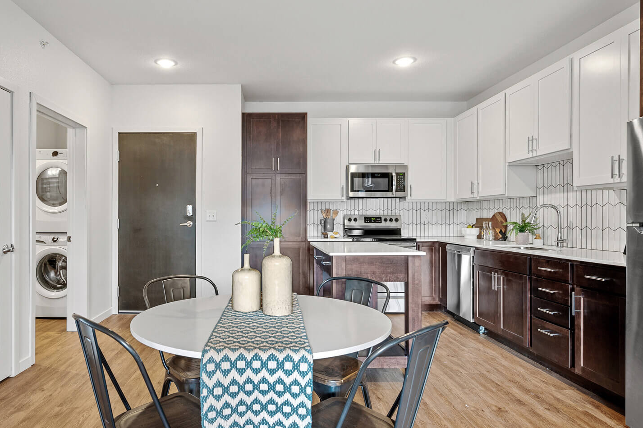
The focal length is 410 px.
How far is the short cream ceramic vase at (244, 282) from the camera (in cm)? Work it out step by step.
Edge pixels: (247, 253), (246, 312)
Actual size ≈ 24.4 cm
Size in pixels = √((247 - 246)² + (312 - 253)²) = 59 px
Distance from the camera = focal length × actual size / size in pixels = 410 × 24.4 / 59 = 169.6 cm
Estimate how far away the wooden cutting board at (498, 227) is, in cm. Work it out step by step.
Edge pixels: (499, 211), (499, 240)
Actual size ≈ 32.3 cm
Size in pixels = 240 - 211 = 29 px
Distance from the camera = focal length × actual size / size in pixels = 410 × 32.3 / 29 = 456.7 cm
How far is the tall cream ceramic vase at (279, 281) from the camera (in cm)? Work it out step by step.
Edge pixels: (276, 237), (278, 315)
Actual size ≈ 31.1 cm
Size in pixels = √((278 - 276)² + (315 - 237)²) = 78 px
Distance from the camera = focal length × actual size / size in pixels = 410 × 31.1 / 78 = 163.5 cm
